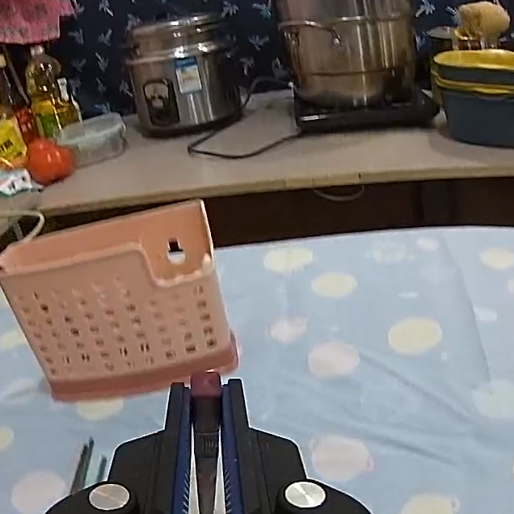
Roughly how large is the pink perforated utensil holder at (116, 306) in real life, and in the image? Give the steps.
Real size ≈ 16.0 cm
Opposite edges: (96, 223), (136, 393)
Size in the image = √((136 - 96)² + (393 - 223)²) = 175 px
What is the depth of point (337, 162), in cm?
78.3
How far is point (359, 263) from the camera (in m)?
0.560
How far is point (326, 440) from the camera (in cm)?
36.0
